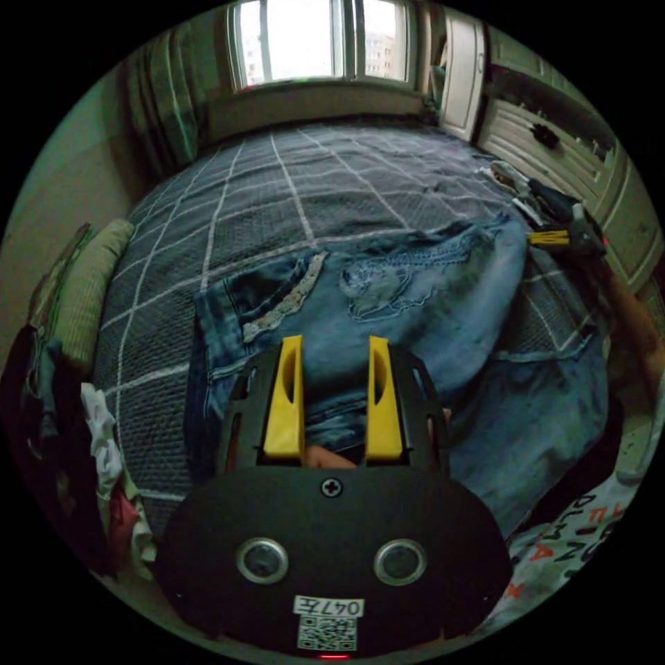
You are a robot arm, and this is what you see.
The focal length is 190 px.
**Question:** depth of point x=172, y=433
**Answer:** ~21.1 centimeters

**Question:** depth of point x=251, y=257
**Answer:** ~35.5 centimeters

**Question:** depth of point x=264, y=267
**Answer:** ~30.7 centimeters

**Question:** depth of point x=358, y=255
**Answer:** ~34.5 centimeters

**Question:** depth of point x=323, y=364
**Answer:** ~23.6 centimeters

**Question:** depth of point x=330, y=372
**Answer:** ~22.8 centimeters

